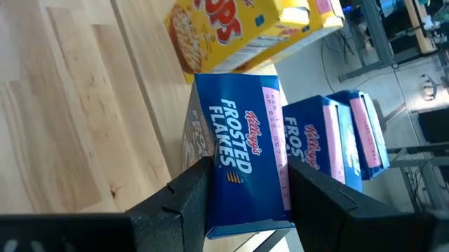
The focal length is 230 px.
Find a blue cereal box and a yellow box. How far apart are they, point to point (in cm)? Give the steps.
Blue cereal box: at (234, 123), depth ≈ 9.7 cm
Yellow box: at (326, 17), depth ≈ 18.0 cm
Difference in the image plane ≈ 11.4 cm
Depth difference = 18.0 - 9.7 = 8.3 cm
Distance = sqrt(difference in the image plane^2 + depth difference^2) = sqrt(11.4^2 + 8.3^2) = 14.1 cm
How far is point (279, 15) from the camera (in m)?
0.143
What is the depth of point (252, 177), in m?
0.090
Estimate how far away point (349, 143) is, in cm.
15.5
